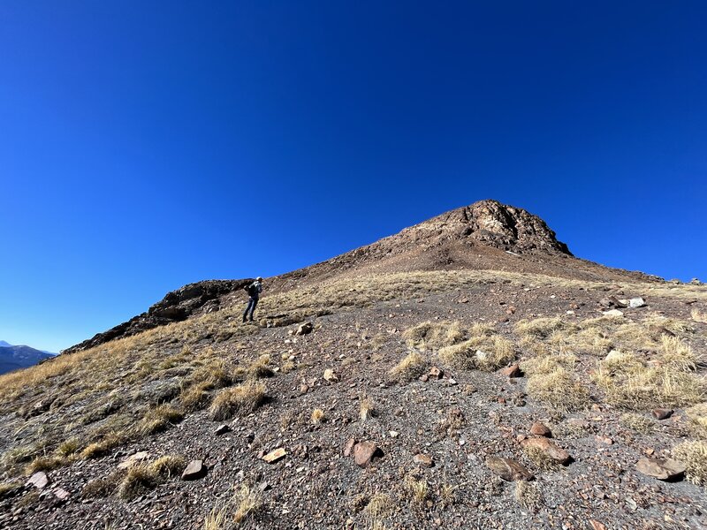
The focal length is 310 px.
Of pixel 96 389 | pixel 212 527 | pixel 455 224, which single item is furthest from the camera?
pixel 455 224

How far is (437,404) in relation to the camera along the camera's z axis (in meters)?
6.50

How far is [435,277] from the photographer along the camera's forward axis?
23344 mm

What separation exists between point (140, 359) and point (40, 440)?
524 cm

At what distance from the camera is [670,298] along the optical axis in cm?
1305

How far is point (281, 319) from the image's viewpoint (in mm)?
15523

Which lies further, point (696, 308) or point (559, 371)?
point (696, 308)

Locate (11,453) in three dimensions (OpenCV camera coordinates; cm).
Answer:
(-718, 396, 645)

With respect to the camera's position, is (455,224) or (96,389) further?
(455,224)

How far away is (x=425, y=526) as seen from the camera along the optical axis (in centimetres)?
377

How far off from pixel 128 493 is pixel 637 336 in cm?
1179

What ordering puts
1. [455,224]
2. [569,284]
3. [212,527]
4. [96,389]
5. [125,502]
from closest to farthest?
1. [212,527]
2. [125,502]
3. [96,389]
4. [569,284]
5. [455,224]

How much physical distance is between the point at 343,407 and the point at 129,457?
4131mm

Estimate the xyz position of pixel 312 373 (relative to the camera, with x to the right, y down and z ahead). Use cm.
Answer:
(-119, 314, 891)

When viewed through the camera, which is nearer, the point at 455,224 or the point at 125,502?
the point at 125,502

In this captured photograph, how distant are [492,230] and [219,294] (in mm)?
37284

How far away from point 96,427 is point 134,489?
323 cm

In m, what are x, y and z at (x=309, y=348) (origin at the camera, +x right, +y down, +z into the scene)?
(-1.58, 3.01, 11.08)

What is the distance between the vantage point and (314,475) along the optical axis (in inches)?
189

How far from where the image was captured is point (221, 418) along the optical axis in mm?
6875

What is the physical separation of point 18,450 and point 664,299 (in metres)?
21.0

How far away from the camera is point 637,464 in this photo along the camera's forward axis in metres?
4.23

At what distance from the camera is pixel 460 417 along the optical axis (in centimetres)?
589
